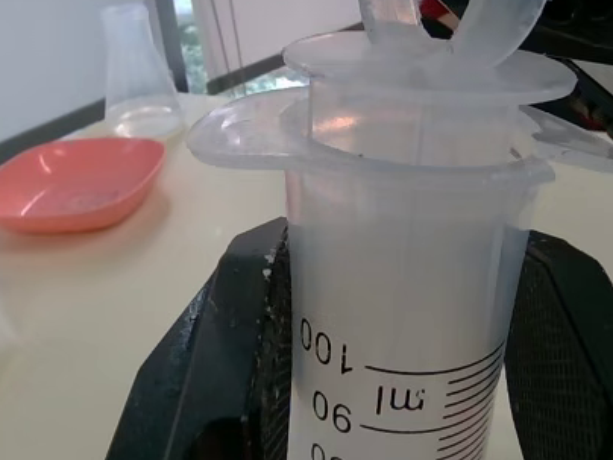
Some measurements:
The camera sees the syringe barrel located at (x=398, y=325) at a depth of eight centimetres.
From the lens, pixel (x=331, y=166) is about eight centimetres away.
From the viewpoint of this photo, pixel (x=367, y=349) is eight centimetres away.
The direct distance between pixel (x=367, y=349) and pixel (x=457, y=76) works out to four centimetres.
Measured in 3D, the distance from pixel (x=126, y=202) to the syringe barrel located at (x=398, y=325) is forty-five centimetres.
